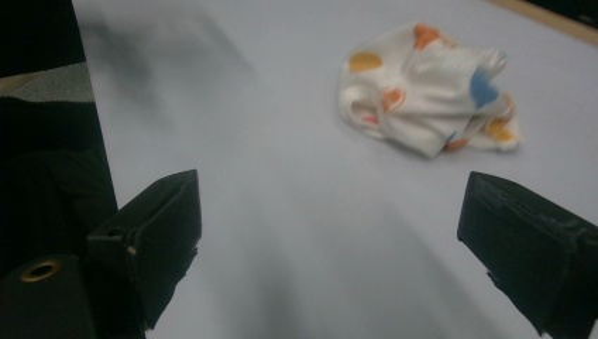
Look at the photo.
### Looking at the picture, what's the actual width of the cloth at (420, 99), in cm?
10.6

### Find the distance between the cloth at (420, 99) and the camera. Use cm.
20.9

